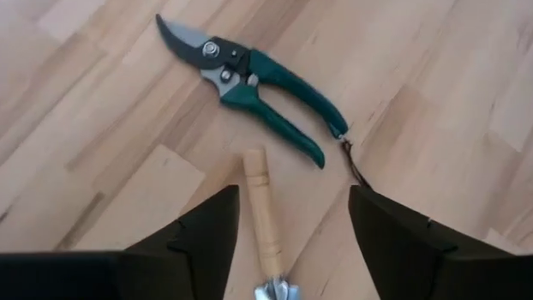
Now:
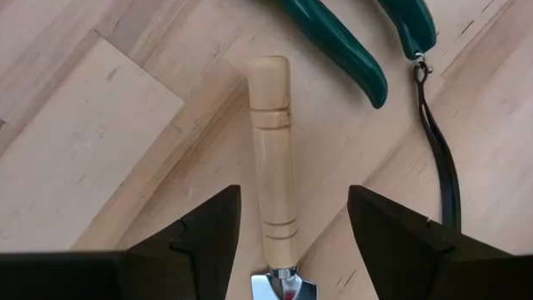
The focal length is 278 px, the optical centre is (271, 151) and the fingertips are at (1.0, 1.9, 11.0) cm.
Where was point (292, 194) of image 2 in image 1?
[275, 223]
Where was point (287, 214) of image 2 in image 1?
[273, 235]
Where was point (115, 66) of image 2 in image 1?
[167, 157]
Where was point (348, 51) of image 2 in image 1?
[298, 138]
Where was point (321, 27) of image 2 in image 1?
[282, 127]
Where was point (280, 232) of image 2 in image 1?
[270, 249]
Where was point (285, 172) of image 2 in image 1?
[269, 210]
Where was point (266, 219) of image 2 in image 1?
[261, 240]
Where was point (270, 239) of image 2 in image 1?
[265, 258]
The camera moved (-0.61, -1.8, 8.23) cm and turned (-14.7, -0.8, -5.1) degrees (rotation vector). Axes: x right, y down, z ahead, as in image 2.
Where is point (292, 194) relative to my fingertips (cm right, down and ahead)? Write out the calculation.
In image 1: (275, 223)
Lens distortion: small
Without the rotation = (275, 223) rotated by (14.7, 0.8, 5.1) degrees = (276, 150)
Disparity in y = 150 - 194 = -44 px
Pixels from centre = 150 - 151 = -1 px
Depth = (focal length · move down - pixels from centre · move ahead) / disparity = (278 · (-1.8) - (-1) · 8.23) / (-44) = (-500.4 - (-8.23)) / (-44) = -492.17 / (-44) = 11.2 cm
Right of the camera = (x - centre x) · depth / focal length = (292 - 271) · 11.2 / 278 = 0.8 cm
Down from the camera = (y - centre y) · depth / focal length = (194 - 151) · 11.2 / 278 = 1.7 cm
Offset = (right, down, depth) - fingertips = (0.8, 1.7, 11.2) - (1.0, 1.9, 11.0) = (-0.2, -0.2, 0.2) cm
Would the fingertips close on that exact spot? yes
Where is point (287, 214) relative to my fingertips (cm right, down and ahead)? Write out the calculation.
In image 1: (273, 235)
Lens distortion: small
Without the rotation = (273, 235) rotated by (14.7, 0.8, 5.1) degrees = (273, 161)
Disparity in y = 161 - 214 = -53 px
Pixels from centre = 161 - 151 = 10 px
Depth = (focal length · move down - pixels from centre · move ahead) / disparity = (278 · (-1.8) - 10 · 8.23) / (-53) = (-500.4 - 82.3) / (-53) = -582.7 / (-53) = 11.0 cm
Right of the camera = (x - centre x) · depth / focal length = (287 - 271) · 11.0 / 278 = 0.6 cm
Down from the camera = (y - centre y) · depth / focal length = (214 - 151) · 11.0 / 278 = 2.5 cm
Offset = (right, down, depth) - fingertips = (0.6, 2.5, 11.0) - (1.0, 1.9, 11.0) = (-0.4, 0.6, 0.0) cm
Would the fingertips close on that exact spot? yes
